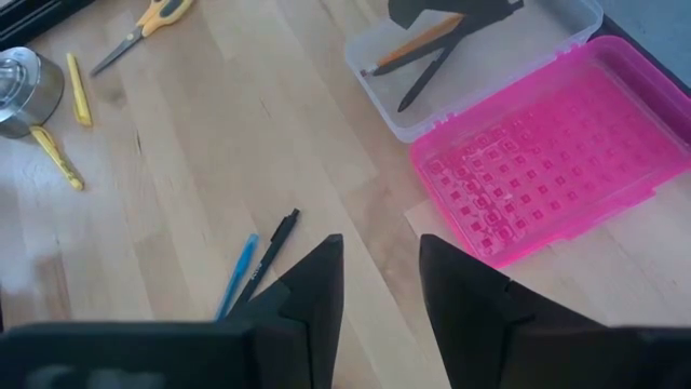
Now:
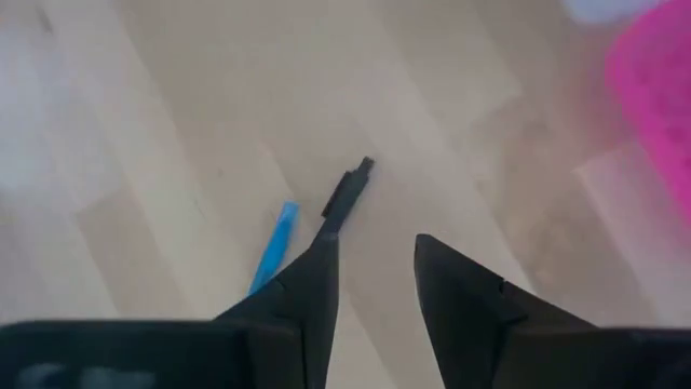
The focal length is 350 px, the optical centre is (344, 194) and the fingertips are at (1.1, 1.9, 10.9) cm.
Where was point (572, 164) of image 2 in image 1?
[402, 211]
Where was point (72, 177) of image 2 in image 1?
[137, 221]
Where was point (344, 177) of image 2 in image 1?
[283, 220]
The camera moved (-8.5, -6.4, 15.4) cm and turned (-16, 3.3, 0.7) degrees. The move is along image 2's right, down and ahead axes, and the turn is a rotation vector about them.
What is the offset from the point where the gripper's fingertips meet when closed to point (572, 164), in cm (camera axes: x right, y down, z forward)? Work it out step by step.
Same point in image 1: (402, 211)
Lens distortion: small
Without the rotation = (402, 211) rotated by (16, -3.3, -0.7) degrees = (382, 111)
Disparity in x = 382 - 572 = -190 px
Pixels from centre = 382 - 344 = 38 px
Depth = (focal length · move right - pixels from centre · move ahead) / disparity = (350 · (-8.5) - 38 · 15.4) / (-190) = (-2975 - 585.2) / (-190) = -3560.2 / (-190) = 18.7 cm
Right of the camera = (x - centre x) · depth / focal length = (572 - 344) · 18.7 / 350 = 12.2 cm
Down from the camera = (y - centre y) · depth / focal length = (164 - 194) · 18.7 / 350 = -1.6 cm
Offset = (right, down, depth) - fingertips = (12.2, -1.6, 18.7) - (1.1, 1.9, 10.9) = (11.1, -3.5, 7.8) cm
If I closed now, would that point be between the fingertips? no
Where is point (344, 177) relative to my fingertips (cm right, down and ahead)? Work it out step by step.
Same point in image 1: (283, 220)
Lens distortion: small
Without the rotation = (283, 220) rotated by (16, -3.3, -0.7) degrees = (260, 122)
Disparity in x = 260 - 344 = -84 px
Pixels from centre = 260 - 344 = -84 px
Depth = (focal length · move right - pixels from centre · move ahead) / disparity = (350 · (-8.5) - (-84) · 15.4) / (-84) = (-2975 - (-1293.6)) / (-84) = -1681.4 / (-84) = 20.0 cm
Right of the camera = (x - centre x) · depth / focal length = (344 - 344) · 20.0 / 350 = 0.0 cm
Down from the camera = (y - centre y) · depth / focal length = (177 - 194) · 20.0 / 350 = -1.0 cm
Offset = (right, down, depth) - fingertips = (0.0, -1.0, 20.0) - (1.1, 1.9, 10.9) = (-1.1, -2.9, 9.1) cm
If I closed now, would that point be between the fingertips? no
